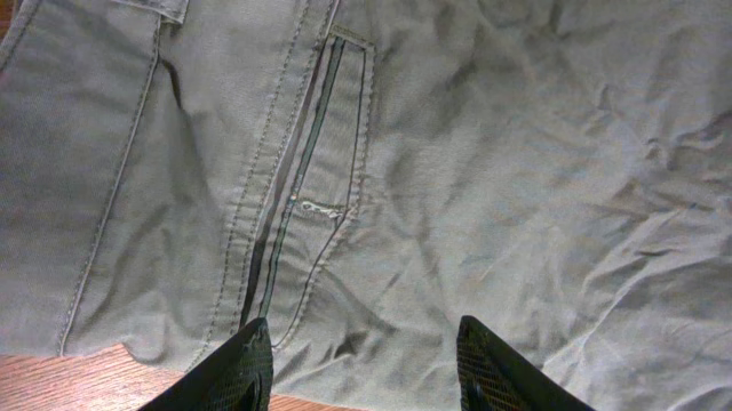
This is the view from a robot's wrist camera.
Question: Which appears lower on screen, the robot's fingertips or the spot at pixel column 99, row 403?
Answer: the spot at pixel column 99, row 403

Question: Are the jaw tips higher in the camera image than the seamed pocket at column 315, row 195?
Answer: no

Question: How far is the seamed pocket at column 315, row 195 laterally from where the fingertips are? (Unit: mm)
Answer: left: 23

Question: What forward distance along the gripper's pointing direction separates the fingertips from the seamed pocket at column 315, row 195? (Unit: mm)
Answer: 81

